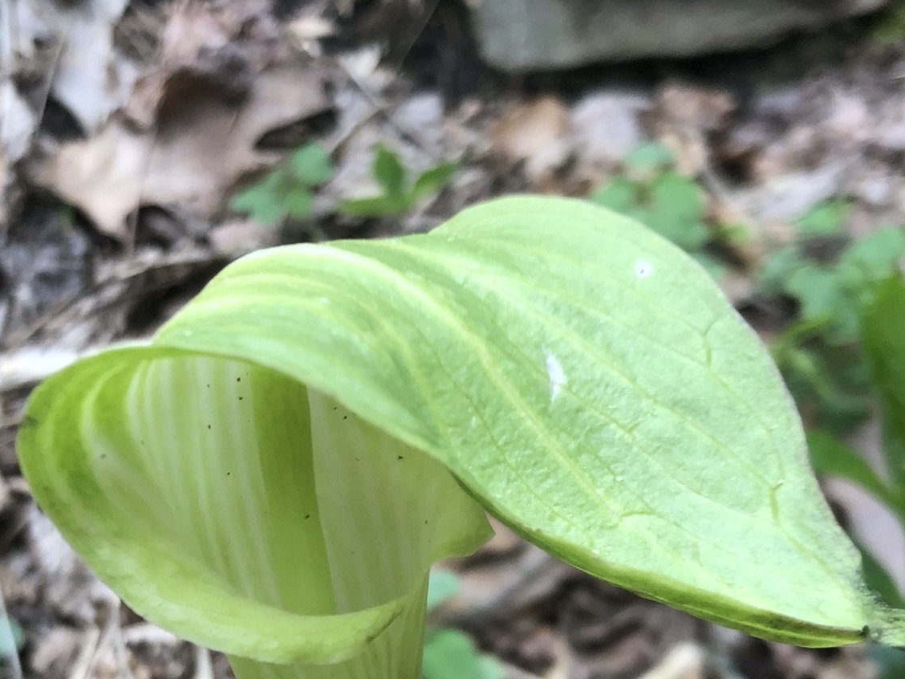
Depth reading at the gray rock at column 643, row 6? Report lengths in centimeters.
Roughly 57.3 cm.

